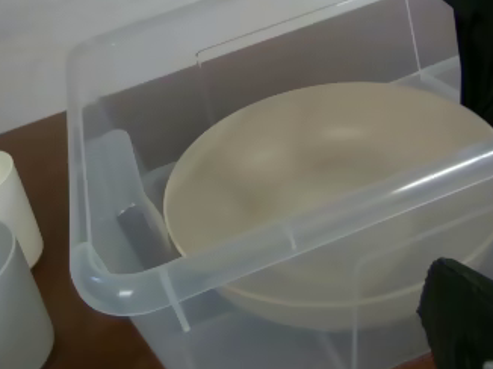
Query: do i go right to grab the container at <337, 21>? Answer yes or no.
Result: yes
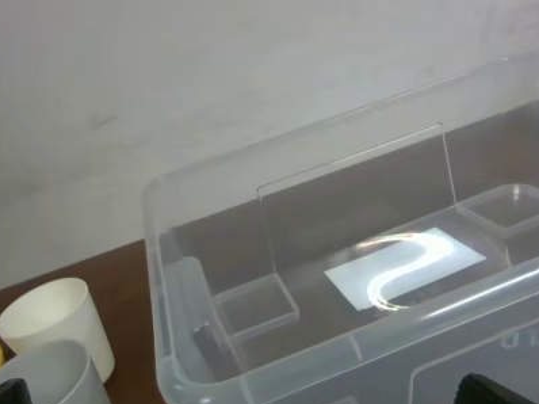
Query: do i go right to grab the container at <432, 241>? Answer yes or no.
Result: yes
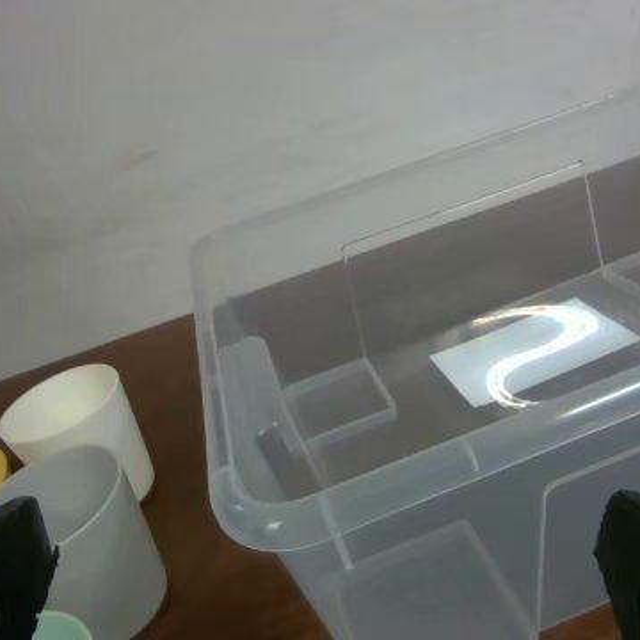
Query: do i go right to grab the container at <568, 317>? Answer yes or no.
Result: yes
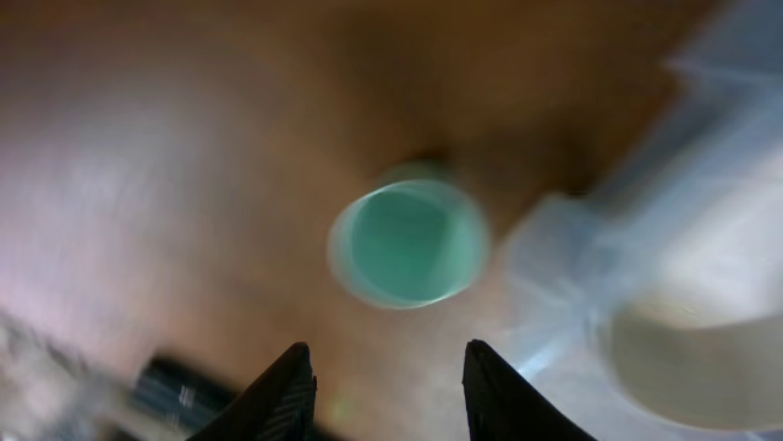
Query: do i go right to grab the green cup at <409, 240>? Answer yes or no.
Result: yes
